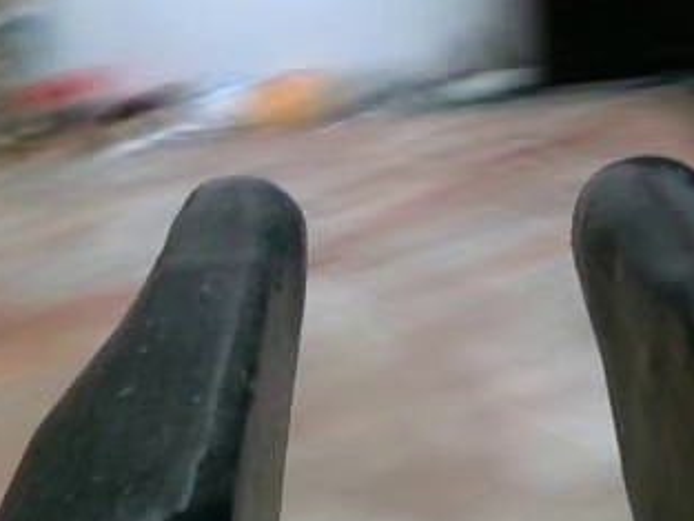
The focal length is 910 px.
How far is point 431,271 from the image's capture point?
0.507 meters

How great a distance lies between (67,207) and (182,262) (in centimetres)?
77.4

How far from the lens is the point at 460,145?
79.4 cm

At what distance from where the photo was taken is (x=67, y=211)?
2.647 ft

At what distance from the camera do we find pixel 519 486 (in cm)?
32.7

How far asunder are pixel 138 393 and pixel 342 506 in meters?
0.279

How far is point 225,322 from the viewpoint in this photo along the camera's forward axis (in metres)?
0.071

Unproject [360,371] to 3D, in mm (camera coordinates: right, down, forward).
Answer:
(7, 50, 419)

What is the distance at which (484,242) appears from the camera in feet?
1.746

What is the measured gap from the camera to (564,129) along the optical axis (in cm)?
79.2

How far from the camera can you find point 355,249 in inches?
21.71

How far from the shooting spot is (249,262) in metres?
0.082

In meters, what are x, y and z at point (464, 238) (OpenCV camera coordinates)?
(0.072, -0.015, 0.544)

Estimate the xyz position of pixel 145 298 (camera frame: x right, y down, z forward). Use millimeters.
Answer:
(-17, 3, 78)
